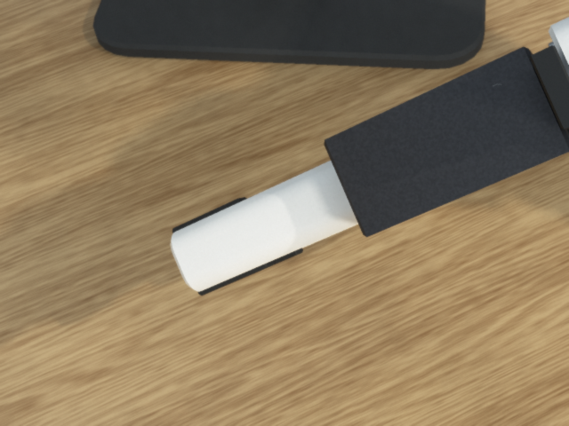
(1) ok so point (x=468, y=49) and point (x=220, y=237), which one is further away from the camera in this shot
Solution: point (x=468, y=49)
(2) Give me the range from the camera to point (x=404, y=19). Report lengths in cm.
Solution: 49.9
(3) How much larger is the depth of point (x=238, y=47) than that of point (x=92, y=364) (cm)?
Solution: 10.0
